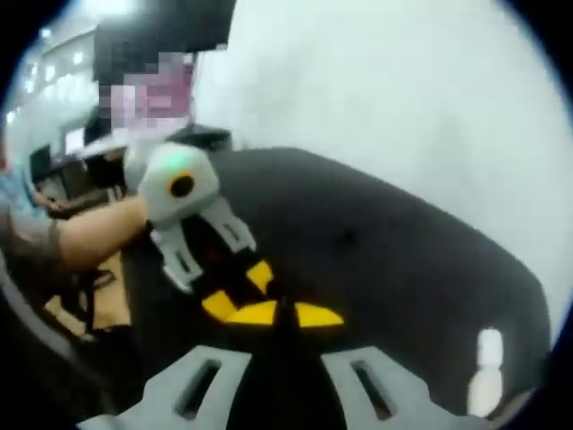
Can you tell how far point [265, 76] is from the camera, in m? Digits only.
0.84
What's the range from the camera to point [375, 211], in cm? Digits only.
36
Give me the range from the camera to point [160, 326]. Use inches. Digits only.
5
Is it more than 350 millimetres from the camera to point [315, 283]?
no
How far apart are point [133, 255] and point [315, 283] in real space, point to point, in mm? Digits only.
240
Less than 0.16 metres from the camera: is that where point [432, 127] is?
no
